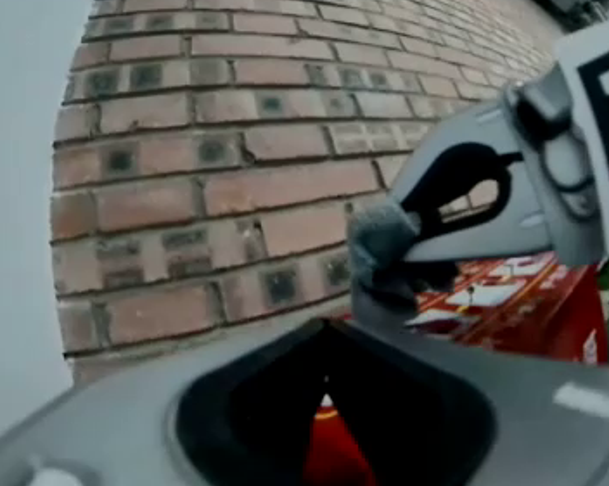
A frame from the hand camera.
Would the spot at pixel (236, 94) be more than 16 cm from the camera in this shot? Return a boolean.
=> true
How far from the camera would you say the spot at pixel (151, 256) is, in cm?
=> 25.9 cm.
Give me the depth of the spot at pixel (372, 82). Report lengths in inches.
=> Approximately 15.1 in.
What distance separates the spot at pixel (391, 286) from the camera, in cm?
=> I'd estimate 16.4 cm.
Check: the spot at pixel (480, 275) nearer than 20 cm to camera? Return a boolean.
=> false
